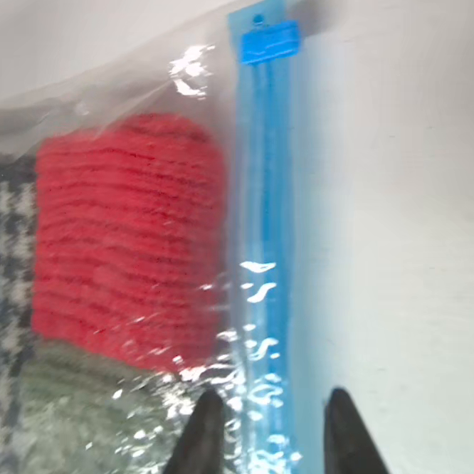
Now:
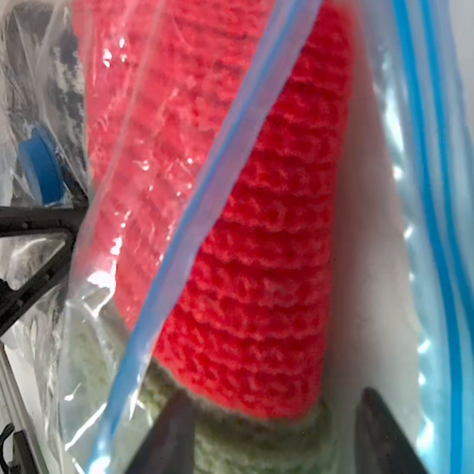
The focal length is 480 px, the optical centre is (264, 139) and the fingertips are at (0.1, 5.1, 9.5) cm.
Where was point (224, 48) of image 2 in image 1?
[175, 190]
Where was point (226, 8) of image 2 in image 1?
[177, 162]
